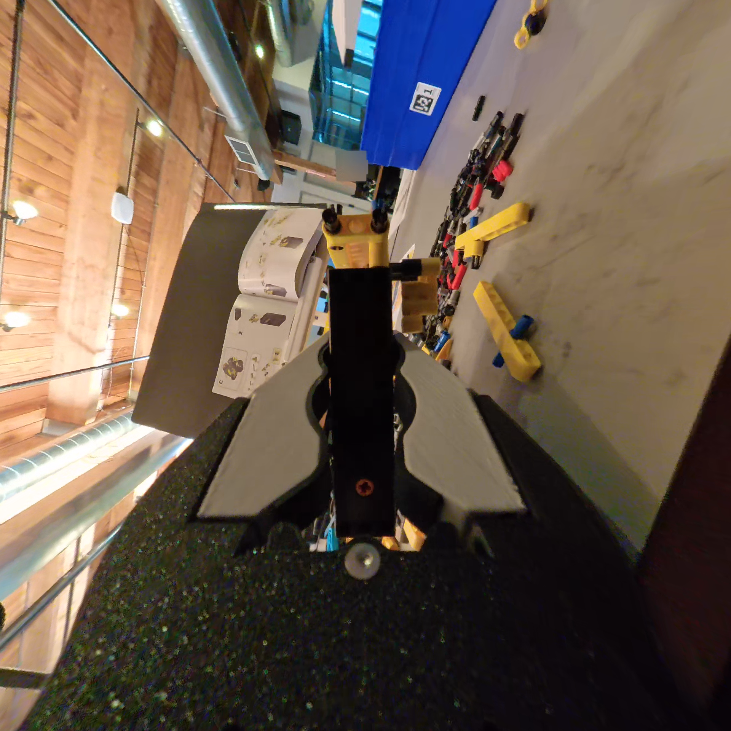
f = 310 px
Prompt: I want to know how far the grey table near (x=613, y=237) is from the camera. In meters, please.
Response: 0.093

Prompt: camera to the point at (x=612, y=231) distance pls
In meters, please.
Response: 0.094

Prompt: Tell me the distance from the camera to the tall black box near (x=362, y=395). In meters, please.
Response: 0.116

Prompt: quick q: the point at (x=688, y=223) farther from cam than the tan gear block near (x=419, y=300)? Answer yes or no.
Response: no

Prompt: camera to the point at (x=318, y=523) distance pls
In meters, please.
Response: 0.563

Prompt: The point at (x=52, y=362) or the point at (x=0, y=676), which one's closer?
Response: point at (x=0, y=676)

